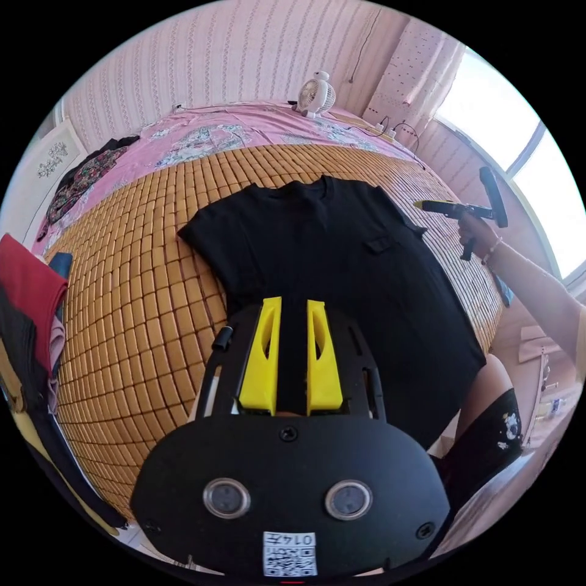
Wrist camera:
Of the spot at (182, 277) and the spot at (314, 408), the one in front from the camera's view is the spot at (314, 408).
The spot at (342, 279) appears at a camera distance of 26.2 centimeters.
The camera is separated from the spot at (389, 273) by 28.4 centimeters.
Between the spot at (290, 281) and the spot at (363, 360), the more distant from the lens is the spot at (290, 281).
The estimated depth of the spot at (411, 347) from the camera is 24.0 centimeters.
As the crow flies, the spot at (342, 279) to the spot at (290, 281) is 8.2 centimeters.
